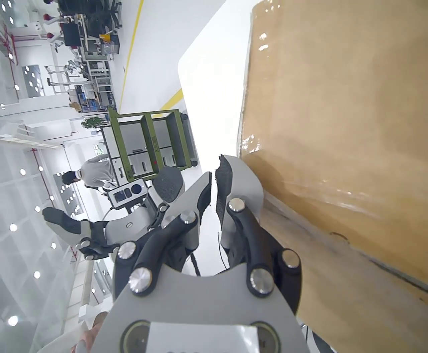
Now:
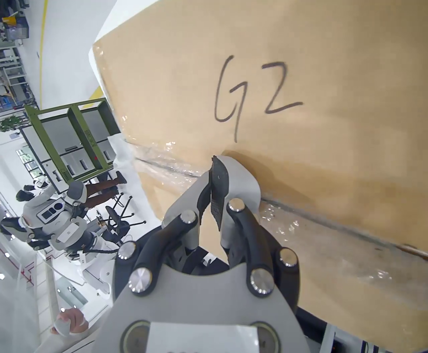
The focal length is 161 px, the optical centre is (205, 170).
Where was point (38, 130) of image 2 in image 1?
[115, 130]
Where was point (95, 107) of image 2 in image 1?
[163, 117]
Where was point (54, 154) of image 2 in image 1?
[123, 153]
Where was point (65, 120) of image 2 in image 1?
[138, 125]
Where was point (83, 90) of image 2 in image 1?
[156, 101]
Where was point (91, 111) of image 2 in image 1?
[159, 120]
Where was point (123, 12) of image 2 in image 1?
[228, 14]
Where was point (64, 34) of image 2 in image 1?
[148, 52]
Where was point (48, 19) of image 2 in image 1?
[137, 38]
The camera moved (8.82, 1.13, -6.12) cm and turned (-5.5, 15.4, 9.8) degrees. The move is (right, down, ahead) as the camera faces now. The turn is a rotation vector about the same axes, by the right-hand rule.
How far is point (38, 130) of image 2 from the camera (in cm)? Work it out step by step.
In image 1: (115, 130)
Lens distortion: too large to triangulate
Depth by eye ~ 117.3 cm
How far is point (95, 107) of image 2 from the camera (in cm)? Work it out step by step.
In image 1: (163, 117)
Lens distortion: small
Without the rotation = (163, 117) rotated by (5.5, -15.4, -9.8) degrees = (97, 105)
Parallax in x = 97 - 95 = 2 px, too small to triangulate
Depth by eye ~ 160.1 cm
